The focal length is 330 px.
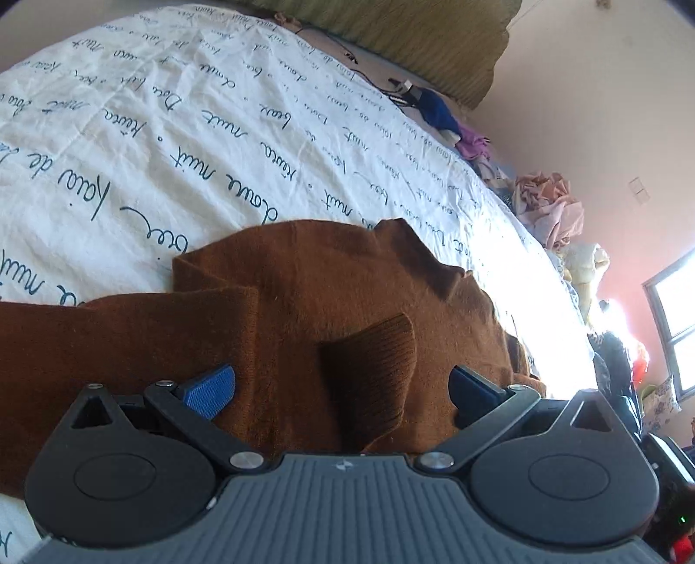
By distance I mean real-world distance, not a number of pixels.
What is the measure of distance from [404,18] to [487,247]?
977 millimetres

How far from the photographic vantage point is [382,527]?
0.140 feet

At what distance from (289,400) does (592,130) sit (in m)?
2.368

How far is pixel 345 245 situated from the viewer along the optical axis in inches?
10.74

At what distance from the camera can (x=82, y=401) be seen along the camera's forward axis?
0.071 metres

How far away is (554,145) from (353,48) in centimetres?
156.8

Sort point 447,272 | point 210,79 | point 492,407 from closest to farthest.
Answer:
point 492,407 → point 210,79 → point 447,272

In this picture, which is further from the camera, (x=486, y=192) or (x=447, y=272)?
(x=486, y=192)

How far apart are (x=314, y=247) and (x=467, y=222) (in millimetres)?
344

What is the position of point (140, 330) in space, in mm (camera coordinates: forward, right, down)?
(133, -97, 19)

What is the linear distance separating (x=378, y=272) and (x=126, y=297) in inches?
8.14

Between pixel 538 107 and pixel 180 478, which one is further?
pixel 538 107

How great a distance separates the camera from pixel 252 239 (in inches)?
8.02

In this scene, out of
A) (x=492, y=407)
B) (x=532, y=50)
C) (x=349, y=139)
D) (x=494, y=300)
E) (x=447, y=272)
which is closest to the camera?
(x=492, y=407)

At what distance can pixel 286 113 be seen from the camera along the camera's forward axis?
29.4 cm

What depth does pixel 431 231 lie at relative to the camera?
0.407 meters

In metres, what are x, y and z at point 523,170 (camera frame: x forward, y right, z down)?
(1.839, 1.225, -0.815)

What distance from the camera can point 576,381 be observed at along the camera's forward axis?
537mm

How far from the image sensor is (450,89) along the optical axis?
1492mm

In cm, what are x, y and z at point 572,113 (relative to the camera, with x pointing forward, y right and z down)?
(148.6, 151.3, -116.6)

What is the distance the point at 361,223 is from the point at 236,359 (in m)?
0.207

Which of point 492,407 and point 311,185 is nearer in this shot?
point 492,407

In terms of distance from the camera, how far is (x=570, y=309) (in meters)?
0.676
